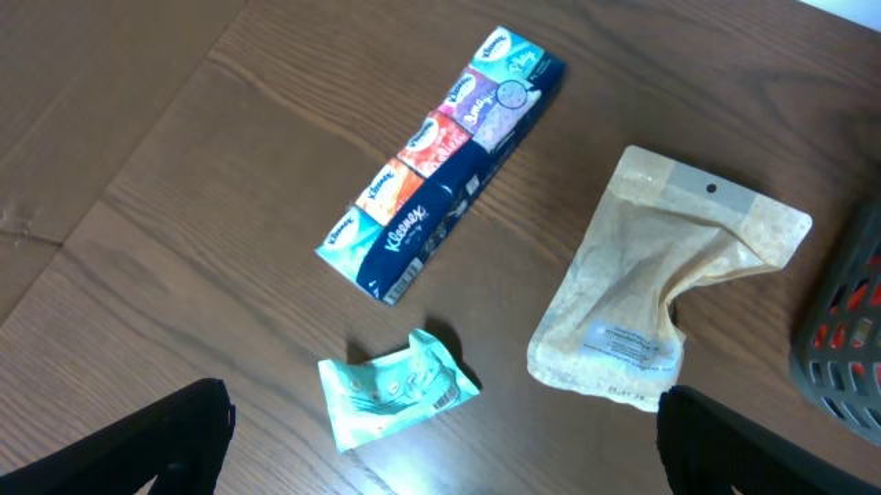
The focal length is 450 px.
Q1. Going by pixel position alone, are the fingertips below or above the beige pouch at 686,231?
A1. below

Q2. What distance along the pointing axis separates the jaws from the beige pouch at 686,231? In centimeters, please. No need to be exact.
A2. 26cm

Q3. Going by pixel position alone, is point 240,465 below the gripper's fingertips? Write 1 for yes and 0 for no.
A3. 1

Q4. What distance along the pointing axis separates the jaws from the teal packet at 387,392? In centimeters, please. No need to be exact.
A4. 21cm

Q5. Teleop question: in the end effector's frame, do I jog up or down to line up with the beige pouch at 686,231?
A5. down

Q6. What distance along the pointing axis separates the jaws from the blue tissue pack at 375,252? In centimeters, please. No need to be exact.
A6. 26cm

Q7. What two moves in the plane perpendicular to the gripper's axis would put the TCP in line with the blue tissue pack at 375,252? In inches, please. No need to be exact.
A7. 2in to the left and 4in down

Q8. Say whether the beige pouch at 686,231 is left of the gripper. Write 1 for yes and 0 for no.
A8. 0

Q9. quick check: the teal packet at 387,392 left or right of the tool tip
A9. left

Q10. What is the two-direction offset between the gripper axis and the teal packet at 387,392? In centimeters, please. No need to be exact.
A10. 5cm to the left and 20cm down

